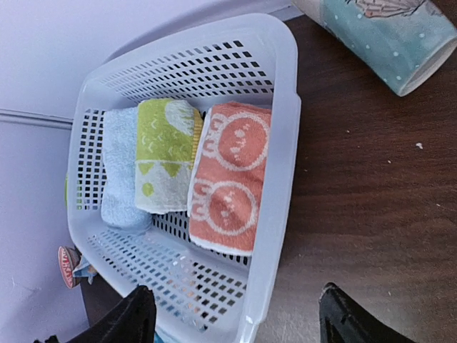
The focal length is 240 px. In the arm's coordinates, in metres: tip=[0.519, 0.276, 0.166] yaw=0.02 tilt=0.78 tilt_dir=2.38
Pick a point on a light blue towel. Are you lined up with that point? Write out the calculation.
Light blue towel: pixel (121, 214)
Spot straight below the gripper: (326, 239)
Offset right in the picture ≈ -0.255 m
Offset up in the picture ≈ 0.018 m
Picture right, in the arm's axes = (cos(yaw), sin(yaw)) = (cos(0.02), sin(0.02)) = (1.000, 0.020)
Picture up, in the arm's axes = (-sin(yaw), cos(yaw)) = (-0.020, 1.000)
Move = offset right × picture right + offset up × picture up = -0.255 × (1.000, 0.020) + 0.018 × (-0.020, 1.000) = (-0.255, 0.013) m
New position = tip + move = (0.519, 0.276) + (-0.255, 0.013) = (0.264, 0.289) m
Distance to move = √((-0.255)² + 0.013²) = 0.255 m
Lined up (within 0.02 m)? 0.255 ≥ 0.02, so no
